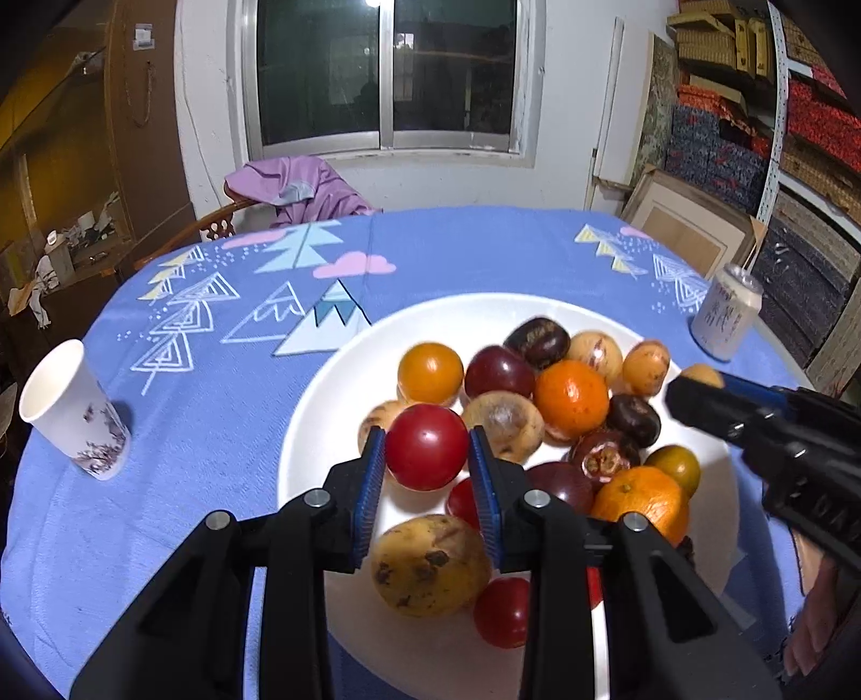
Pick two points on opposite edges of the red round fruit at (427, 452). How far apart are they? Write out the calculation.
Actual size ≈ 3.2 cm
Endpoints: (427, 404), (427, 491)
Apparent size = 491 − 404 = 87 px
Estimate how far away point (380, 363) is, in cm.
20.3
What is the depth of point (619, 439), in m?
0.148
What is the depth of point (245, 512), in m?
0.149
